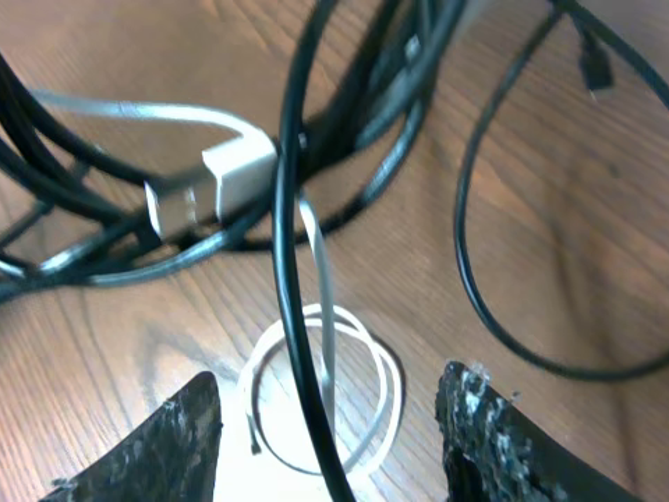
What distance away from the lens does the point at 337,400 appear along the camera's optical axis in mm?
264

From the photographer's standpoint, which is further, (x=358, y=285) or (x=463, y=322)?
(x=358, y=285)

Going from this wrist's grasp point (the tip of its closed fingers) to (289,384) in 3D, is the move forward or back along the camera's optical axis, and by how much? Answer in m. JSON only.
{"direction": "forward", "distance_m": 0.180}

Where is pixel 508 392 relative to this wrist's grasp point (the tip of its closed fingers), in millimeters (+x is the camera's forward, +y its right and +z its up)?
(148, 95, -41)

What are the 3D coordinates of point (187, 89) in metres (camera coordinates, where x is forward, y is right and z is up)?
(0.379, -0.125, 0.137)

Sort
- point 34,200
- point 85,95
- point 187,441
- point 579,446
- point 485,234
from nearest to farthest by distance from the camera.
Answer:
point 187,441, point 579,446, point 485,234, point 34,200, point 85,95

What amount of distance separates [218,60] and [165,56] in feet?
0.195

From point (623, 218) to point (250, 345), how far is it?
0.231m

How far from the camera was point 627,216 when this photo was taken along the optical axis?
25.5cm

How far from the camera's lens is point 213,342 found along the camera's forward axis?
0.297 meters

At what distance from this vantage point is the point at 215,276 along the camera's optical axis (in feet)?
1.024

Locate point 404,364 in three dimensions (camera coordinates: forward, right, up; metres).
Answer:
(0.261, 0.040, -0.065)

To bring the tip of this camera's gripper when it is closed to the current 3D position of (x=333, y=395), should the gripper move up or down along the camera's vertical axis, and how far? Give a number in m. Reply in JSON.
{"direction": "down", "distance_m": 0.048}

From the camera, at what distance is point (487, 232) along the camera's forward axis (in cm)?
27.3

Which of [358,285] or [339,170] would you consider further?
[339,170]

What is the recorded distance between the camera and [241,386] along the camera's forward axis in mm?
282

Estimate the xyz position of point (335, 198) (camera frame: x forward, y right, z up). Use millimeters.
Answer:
(308, 0, 35)

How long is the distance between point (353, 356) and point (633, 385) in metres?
0.144

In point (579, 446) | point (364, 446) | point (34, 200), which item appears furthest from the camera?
point (34, 200)

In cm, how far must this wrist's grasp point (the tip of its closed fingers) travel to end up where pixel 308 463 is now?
18.4

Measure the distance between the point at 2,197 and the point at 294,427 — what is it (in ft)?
1.137

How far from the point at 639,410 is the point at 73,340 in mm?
358

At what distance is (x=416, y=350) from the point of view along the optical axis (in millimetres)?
262

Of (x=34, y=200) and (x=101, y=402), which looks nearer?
(x=101, y=402)

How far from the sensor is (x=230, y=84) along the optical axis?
1.208 ft

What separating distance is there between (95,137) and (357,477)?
349 mm

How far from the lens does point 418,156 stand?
0.989 feet
